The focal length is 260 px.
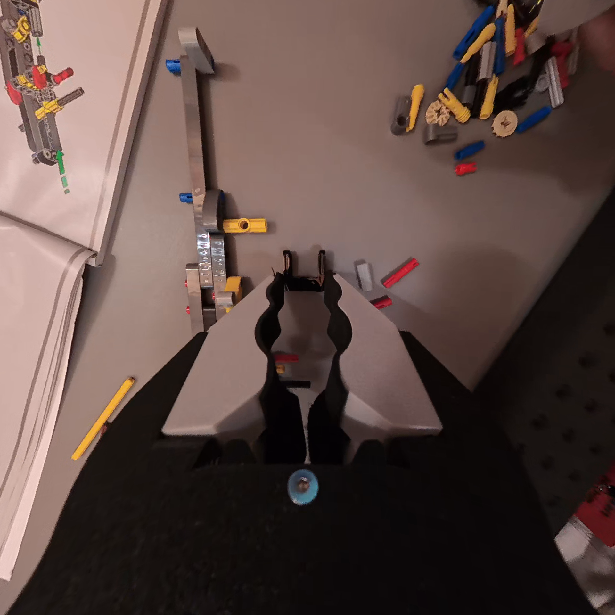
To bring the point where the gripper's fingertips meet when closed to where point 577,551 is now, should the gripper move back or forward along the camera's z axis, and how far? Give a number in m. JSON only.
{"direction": "forward", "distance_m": 0.055}

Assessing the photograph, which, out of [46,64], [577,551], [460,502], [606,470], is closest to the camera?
[460,502]

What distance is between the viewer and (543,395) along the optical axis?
0.152 meters

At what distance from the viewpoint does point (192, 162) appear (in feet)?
0.454

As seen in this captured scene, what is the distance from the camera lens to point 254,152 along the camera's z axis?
0.145 metres

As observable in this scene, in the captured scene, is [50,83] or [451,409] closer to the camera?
[451,409]

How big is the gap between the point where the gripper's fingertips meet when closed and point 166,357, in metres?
0.103

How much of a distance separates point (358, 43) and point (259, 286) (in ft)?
0.457

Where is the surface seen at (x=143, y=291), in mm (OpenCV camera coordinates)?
(-100, -10, 158)

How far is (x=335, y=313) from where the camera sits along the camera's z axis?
0.111 metres

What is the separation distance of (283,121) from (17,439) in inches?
10.43

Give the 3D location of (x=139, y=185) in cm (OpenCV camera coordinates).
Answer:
(-9.6, -7.0, 14.7)

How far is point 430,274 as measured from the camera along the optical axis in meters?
0.159

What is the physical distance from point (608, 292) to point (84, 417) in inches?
12.85

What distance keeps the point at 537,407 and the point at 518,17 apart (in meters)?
0.210

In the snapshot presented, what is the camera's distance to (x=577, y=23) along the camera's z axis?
70 mm

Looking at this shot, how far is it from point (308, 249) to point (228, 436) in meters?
0.115

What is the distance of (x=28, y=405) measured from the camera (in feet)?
0.542

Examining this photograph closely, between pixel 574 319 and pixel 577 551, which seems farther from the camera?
pixel 577 551

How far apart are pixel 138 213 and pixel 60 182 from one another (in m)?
0.042

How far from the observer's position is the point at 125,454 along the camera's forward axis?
2.30 inches

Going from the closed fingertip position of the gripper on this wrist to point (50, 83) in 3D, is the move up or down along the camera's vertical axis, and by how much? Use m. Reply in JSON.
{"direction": "up", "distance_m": 0.101}

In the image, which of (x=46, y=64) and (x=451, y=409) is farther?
(x=46, y=64)

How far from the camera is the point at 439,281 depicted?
0.523ft

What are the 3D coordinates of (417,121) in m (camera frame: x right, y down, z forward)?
(0.061, -0.103, 0.143)

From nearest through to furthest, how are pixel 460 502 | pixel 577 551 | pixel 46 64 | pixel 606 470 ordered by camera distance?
1. pixel 460 502
2. pixel 46 64
3. pixel 606 470
4. pixel 577 551

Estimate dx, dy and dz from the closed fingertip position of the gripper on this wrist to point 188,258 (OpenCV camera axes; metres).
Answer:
(-0.072, -0.015, 0.002)
